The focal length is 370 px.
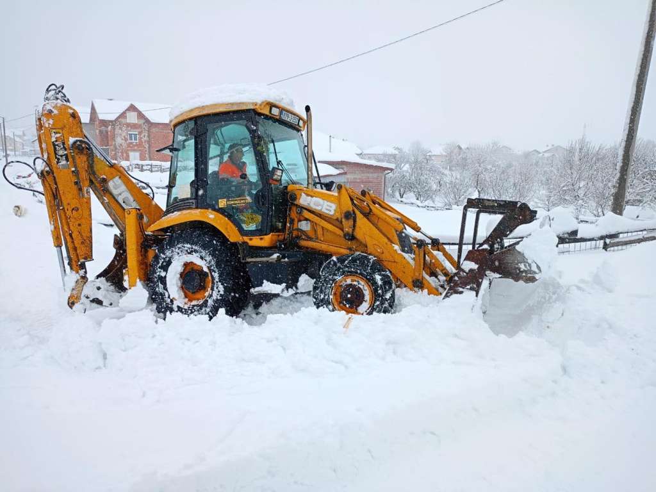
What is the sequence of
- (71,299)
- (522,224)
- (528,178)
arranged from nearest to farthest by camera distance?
(522,224)
(71,299)
(528,178)

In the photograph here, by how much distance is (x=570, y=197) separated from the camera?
67.9ft

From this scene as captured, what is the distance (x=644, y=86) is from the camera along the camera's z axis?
7.88 metres

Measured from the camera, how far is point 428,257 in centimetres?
433

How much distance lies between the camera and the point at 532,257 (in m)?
3.55

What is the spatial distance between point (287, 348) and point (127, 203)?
3.28m

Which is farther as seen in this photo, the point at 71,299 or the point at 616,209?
the point at 616,209

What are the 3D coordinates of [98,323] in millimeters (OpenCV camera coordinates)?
(-2532, 851, 4098)

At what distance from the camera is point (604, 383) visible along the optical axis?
8.68 ft

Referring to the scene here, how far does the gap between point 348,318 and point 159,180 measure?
2260 cm

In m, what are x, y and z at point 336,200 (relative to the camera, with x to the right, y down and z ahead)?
(0.09, -0.53, 4.37)

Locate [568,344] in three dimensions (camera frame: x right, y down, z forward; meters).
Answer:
(1.96, 0.81, 3.03)

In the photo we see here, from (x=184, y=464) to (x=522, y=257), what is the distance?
323 centimetres

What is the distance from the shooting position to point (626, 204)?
1789cm

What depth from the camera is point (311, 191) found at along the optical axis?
4.50 meters

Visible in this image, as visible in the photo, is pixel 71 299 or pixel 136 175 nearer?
pixel 71 299

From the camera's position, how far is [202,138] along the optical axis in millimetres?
4367

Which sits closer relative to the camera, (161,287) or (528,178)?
(161,287)

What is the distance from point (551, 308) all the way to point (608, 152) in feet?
81.9

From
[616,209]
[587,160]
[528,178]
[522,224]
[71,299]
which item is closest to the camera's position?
[522,224]

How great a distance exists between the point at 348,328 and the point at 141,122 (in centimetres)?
4127

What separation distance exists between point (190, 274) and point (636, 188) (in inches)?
823

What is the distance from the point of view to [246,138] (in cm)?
427
